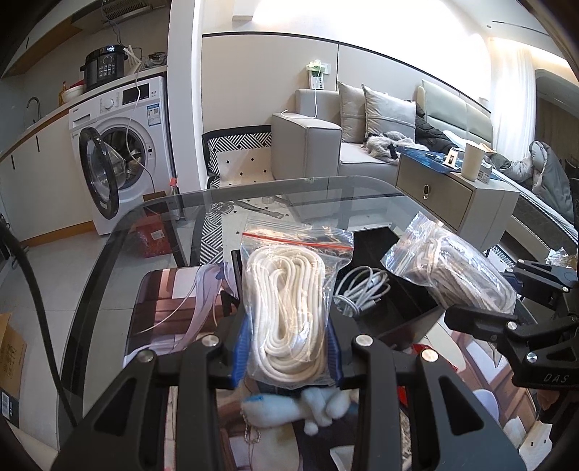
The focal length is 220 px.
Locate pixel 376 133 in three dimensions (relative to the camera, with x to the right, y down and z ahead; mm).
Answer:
(578, -701, 1248)

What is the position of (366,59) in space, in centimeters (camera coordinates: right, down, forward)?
(64.8, -150.4, 129.9)

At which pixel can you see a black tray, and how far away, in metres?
[380,239], 0.241 metres

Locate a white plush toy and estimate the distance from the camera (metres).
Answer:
(318, 409), 0.122 metres

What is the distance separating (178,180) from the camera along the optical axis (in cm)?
108.3

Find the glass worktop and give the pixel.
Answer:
[119, 232]

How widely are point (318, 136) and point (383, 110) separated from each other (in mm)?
687

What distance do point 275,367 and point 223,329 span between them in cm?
3.1

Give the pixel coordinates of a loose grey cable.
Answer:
[362,290]

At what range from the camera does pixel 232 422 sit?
13.4 cm

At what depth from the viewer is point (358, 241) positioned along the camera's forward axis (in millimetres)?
235

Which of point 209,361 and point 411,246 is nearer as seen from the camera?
point 209,361

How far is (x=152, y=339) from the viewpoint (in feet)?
0.621

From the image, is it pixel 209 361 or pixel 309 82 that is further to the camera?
pixel 309 82

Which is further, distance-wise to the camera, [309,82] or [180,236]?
[309,82]

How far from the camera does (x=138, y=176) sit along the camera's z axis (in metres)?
0.942

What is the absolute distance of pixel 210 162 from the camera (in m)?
1.498

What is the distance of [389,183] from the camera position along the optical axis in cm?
113.5

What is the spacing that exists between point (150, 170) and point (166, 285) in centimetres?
99.2

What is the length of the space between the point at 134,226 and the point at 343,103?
4.940 ft

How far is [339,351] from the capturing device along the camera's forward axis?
0.248ft
